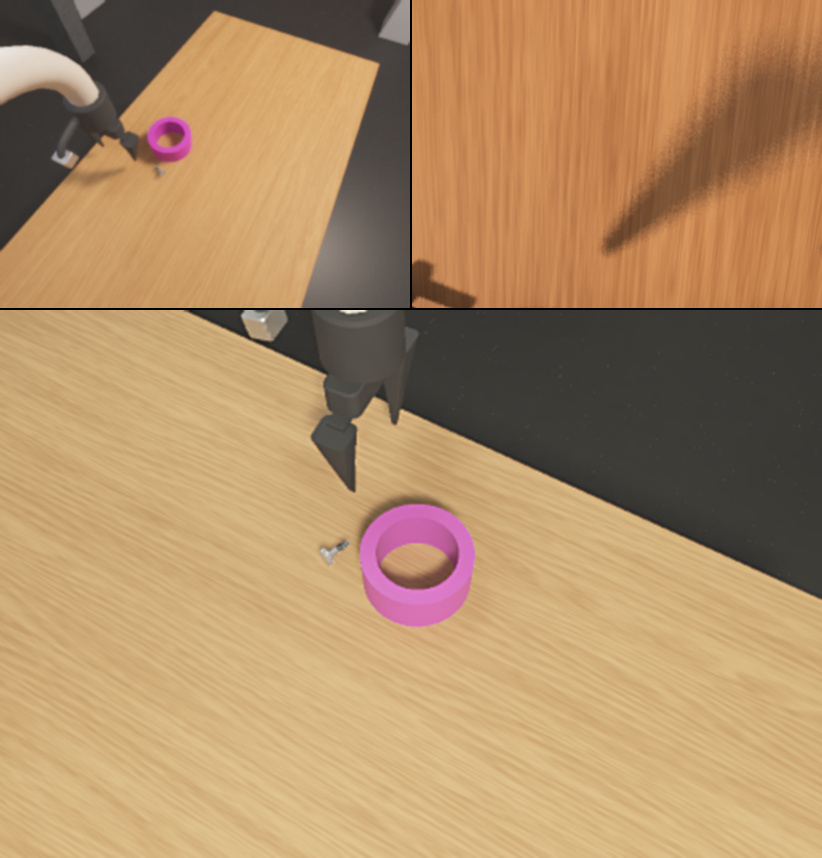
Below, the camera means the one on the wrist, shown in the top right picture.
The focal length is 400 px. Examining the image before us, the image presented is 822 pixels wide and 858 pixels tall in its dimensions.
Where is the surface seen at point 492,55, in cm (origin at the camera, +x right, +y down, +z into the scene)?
(-4.7, -3.8, 15.9)

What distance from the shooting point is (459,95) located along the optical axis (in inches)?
6.43

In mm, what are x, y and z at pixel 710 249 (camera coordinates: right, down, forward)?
(40, 40, 169)

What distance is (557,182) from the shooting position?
168 mm

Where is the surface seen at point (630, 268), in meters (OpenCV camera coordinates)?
(0.006, 0.049, 0.174)

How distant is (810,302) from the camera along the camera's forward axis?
0.171 m

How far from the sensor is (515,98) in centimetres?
16.2

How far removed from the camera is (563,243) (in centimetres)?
17.4

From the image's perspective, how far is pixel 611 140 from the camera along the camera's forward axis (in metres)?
0.162

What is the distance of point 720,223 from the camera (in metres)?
0.166

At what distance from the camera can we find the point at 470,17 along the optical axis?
0.513 feet

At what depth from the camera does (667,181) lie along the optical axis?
0.164m

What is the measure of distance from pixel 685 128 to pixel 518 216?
7.8 centimetres
